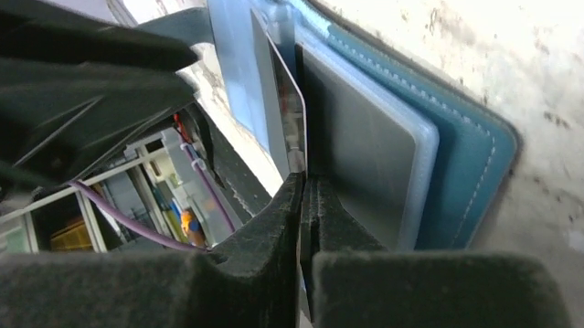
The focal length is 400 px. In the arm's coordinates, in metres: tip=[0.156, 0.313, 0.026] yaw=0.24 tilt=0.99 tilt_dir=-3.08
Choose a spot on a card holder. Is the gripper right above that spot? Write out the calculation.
Card holder: at (478, 146)
Spot straight below the gripper: (339, 164)
Error right in the image ≈ 0.053 m
Error up in the image ≈ 0.053 m
Image right, in the arm's axes = (cos(yaw), sin(yaw)) = (cos(0.24), sin(0.24)) = (0.971, 0.238)
Image up, in the arm's axes = (-sin(yaw), cos(yaw)) = (-0.238, 0.971)
Move = error right × image right + error up × image up = 0.053 × (0.971, 0.238) + 0.053 × (-0.238, 0.971) = (0.039, 0.064) m
Goal = tip + move = (0.156, 0.313) + (0.039, 0.064) = (0.195, 0.377) m
Length of the move = √(0.039² + 0.064²) = 0.075 m
Lined up (within 0.02 m)? 0.075 ≥ 0.02, so no
